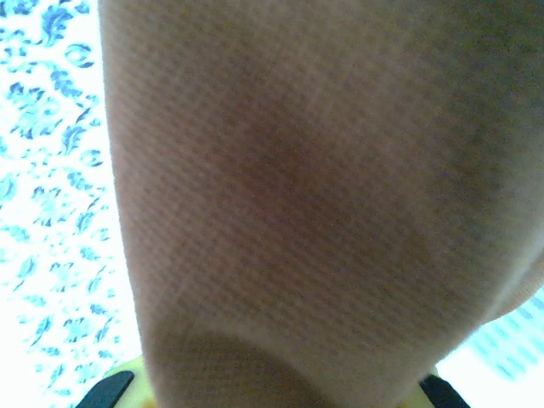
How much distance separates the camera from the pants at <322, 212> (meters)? 0.055 meters or so.
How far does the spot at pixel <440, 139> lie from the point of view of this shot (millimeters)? 50 millimeters.
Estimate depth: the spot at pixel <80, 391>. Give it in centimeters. 30.2 centimeters or so.
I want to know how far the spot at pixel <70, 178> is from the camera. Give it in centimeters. 20.2 centimeters, roughly.
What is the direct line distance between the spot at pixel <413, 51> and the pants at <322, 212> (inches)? Close to 1.1 inches.
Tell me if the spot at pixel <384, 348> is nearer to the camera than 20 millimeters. no
